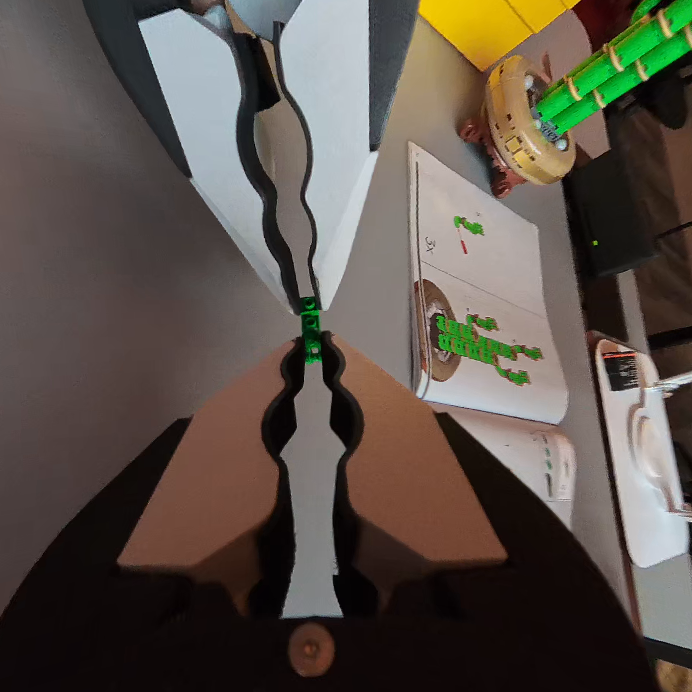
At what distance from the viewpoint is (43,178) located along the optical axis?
5.92 inches

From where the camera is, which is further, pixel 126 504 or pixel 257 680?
pixel 126 504

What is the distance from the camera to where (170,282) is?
0.561 ft

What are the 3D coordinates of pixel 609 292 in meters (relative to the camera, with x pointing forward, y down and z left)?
(0.501, -0.060, -0.308)

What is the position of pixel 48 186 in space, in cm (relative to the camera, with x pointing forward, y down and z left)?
(15.1, -6.2, 11.7)

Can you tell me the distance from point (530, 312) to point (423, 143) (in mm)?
168

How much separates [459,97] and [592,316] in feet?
0.866

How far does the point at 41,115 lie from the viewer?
156 mm

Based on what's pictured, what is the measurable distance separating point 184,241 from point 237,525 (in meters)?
0.150

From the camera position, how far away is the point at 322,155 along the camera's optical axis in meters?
0.130

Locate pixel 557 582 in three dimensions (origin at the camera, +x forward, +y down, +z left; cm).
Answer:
(6.1, 3.7, -3.2)

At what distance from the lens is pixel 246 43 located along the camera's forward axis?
12.6cm

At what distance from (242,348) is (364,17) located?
12.6 cm

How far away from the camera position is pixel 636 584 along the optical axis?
1.238 feet

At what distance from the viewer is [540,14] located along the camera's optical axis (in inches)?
14.30

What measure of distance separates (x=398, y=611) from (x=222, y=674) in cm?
2.5

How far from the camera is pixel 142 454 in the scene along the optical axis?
8.0 centimetres

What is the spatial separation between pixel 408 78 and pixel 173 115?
0.270 meters

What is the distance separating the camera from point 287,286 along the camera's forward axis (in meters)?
0.155
